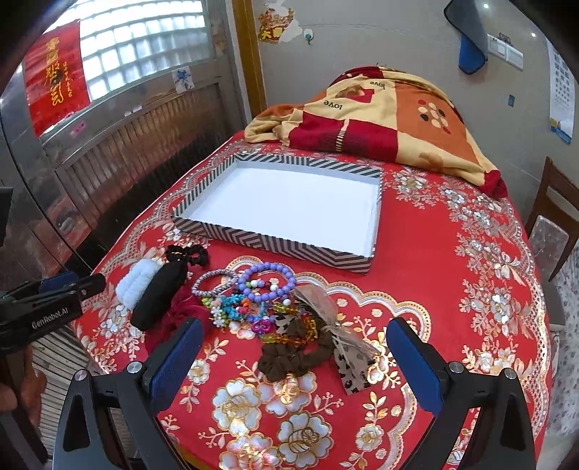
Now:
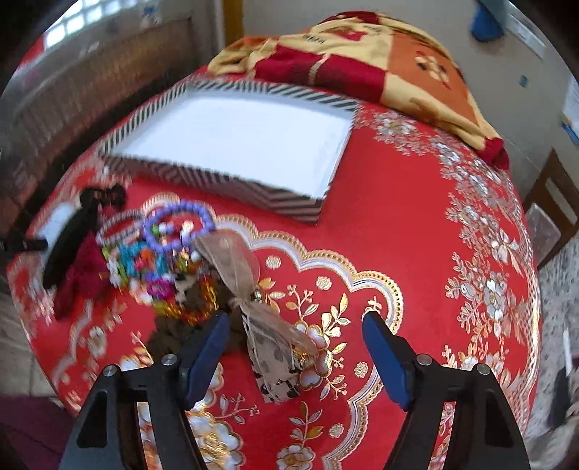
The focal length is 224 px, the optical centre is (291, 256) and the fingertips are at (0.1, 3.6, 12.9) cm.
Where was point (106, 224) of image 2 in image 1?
[198, 280]
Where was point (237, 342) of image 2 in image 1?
[328, 355]
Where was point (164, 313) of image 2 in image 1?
[273, 341]
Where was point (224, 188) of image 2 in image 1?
[299, 252]
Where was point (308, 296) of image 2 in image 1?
[368, 322]
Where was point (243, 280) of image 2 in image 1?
[330, 314]
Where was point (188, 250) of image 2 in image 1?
[280, 298]
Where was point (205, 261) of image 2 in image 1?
[301, 305]
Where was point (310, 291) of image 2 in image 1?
[369, 319]
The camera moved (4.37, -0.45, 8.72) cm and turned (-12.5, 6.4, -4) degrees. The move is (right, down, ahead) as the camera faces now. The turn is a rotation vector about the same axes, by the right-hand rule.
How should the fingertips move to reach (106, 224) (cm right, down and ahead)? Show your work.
Same point in image 1: (198, 280)
Lens distortion: too large to triangulate
Depth by eye ≈ 17.5 cm
Right of the camera ≈ -19.7 cm
Down from the camera ≈ -3.3 cm
Offset = (right, down, depth) − fingertips = (-19.7, -3.3, 17.5) − (0.1, 3.6, 12.9) = (-19.8, -6.9, 4.6) cm
Between the fingers? no
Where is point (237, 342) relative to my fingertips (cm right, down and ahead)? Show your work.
Same point in image 1: (328, 355)
Lens distortion: too large to triangulate
Depth by eye ≈ 14.0 cm
Right of the camera ≈ -3.7 cm
Down from the camera ≈ 5.9 cm
Offset = (right, down, depth) − fingertips = (-3.7, 5.9, 14.0) − (0.1, 3.6, 12.9) = (-3.8, 2.3, 1.1) cm
Between the fingers? no
